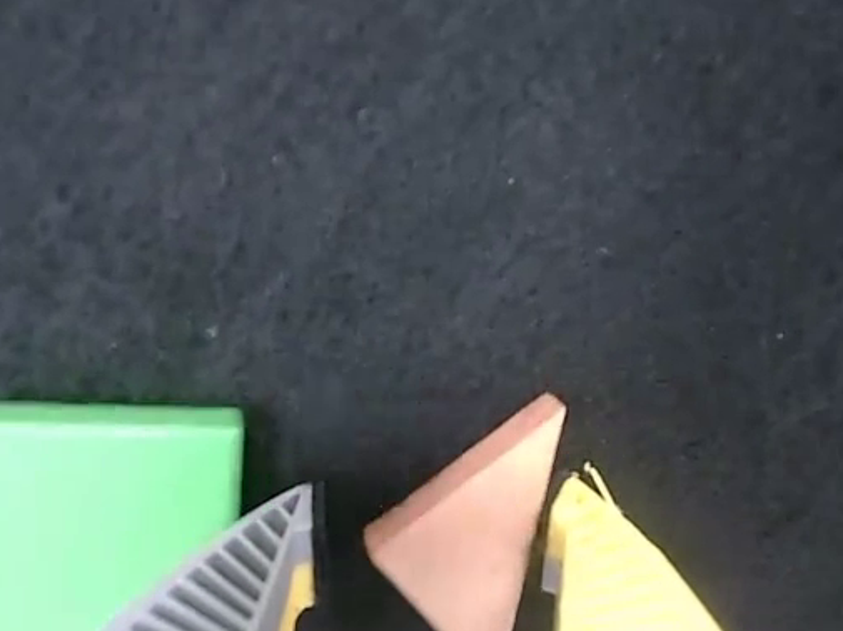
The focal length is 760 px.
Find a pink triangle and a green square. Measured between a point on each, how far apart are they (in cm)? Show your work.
Pink triangle: at (469, 524), depth: about 11.5 cm
Green square: at (99, 524), depth: about 10.8 cm
Offset across the image: about 5.4 cm
Depth offset = 11.5 - 10.8 = 0.7 cm
Straight-line distance = sqrt(offset across the image^2 + depth offset^2) = sqrt(5.4^2 + 0.7^2) = 5.4 cm
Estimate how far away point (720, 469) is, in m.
0.123
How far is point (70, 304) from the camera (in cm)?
10.5
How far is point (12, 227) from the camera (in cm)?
10.1
